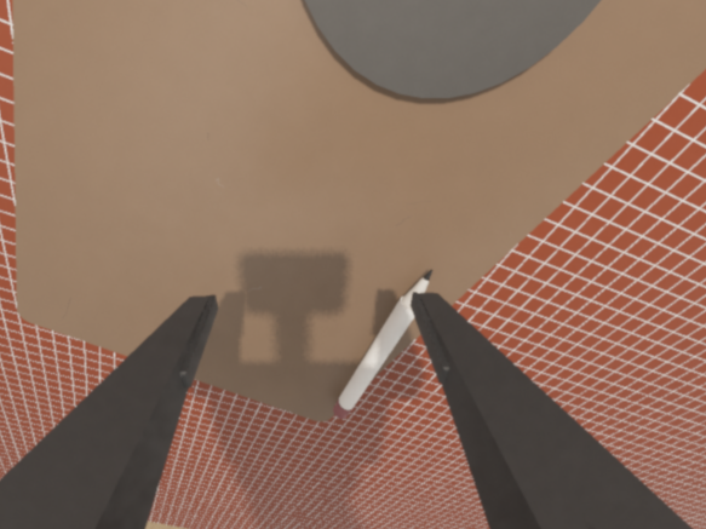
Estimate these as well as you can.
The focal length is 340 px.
- Work out how far the gripper fingertips are from the spot at column 567, row 187. (Unit: centimeters) Leave out the unit.
= 11.4
- Work out how far the gripper fingertips are from the pen at pixel column 379, row 350. (Unit: centimeters) Leave out the unit.
= 9.1
- Work out how far the gripper fingertips are from the spot at column 10, row 368. (Unit: centimeters) Leave out the unit.
= 25.4
